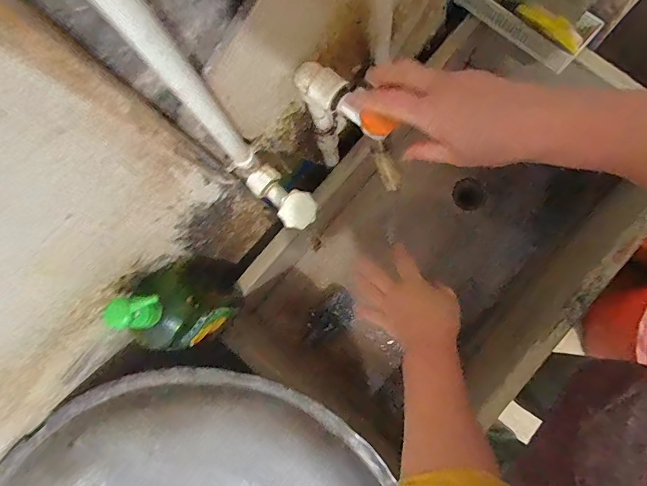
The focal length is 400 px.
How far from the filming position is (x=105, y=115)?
0.899 ft

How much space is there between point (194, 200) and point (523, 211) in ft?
2.25

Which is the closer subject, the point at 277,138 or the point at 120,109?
the point at 120,109

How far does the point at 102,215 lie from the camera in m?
0.35

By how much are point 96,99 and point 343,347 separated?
66.3 centimetres

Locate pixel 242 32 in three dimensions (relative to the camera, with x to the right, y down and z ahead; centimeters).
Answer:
(-6.6, -17.2, 32.5)

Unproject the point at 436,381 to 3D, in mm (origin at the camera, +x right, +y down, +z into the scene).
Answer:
(107, 130, 374)

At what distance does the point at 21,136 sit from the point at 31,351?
10.40 inches

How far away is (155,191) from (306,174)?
380mm

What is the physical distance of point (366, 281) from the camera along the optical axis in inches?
34.75

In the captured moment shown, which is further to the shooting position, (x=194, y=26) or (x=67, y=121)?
(x=194, y=26)

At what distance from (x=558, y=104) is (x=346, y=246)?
0.62 metres

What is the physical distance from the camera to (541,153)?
30.0cm

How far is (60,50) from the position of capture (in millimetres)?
219

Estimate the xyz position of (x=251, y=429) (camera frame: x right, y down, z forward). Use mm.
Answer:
(-94, 244, 520)

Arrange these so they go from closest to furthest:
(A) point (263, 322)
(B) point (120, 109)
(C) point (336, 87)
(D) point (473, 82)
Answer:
(B) point (120, 109), (D) point (473, 82), (C) point (336, 87), (A) point (263, 322)

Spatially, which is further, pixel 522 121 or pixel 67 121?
pixel 522 121

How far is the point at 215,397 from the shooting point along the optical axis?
1.734 ft

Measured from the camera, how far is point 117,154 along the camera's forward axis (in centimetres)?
31.0

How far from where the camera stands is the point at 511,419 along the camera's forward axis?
1.10 metres

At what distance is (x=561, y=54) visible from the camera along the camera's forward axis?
660 millimetres

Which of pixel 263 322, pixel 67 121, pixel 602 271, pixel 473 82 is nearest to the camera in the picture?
pixel 67 121

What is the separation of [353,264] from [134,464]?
54.1cm
